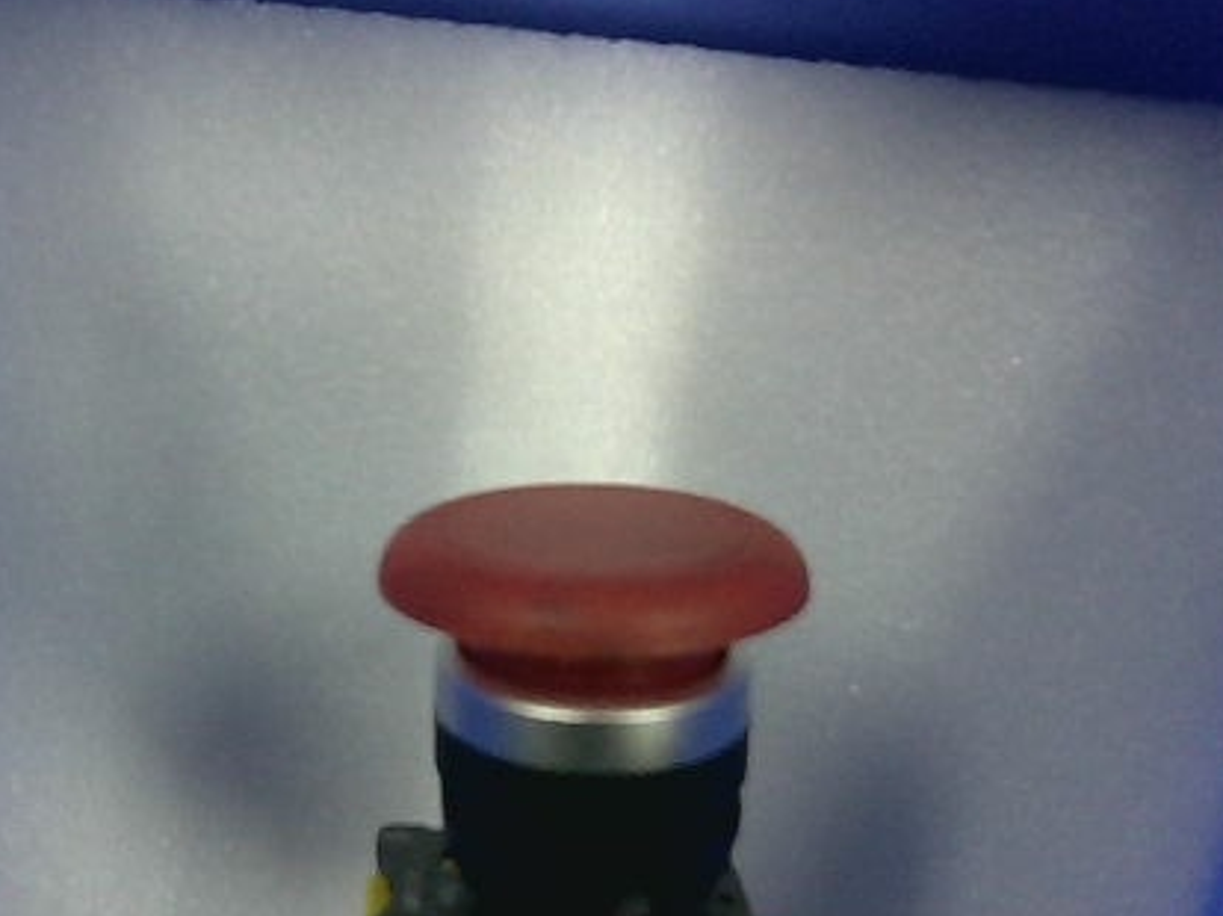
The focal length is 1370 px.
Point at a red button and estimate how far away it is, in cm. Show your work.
Position in the image: (610, 595)
Edge pixels: (385, 595), (804, 595)
Size in the image = 804 − 385 = 419 px
Real size ≈ 4.2 cm
Distance = focal length × real size / size in the image = 1370 × 4.2 / 419 = 13.7 cm
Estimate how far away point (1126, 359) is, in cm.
16.8
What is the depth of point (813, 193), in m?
0.16
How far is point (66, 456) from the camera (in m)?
0.18
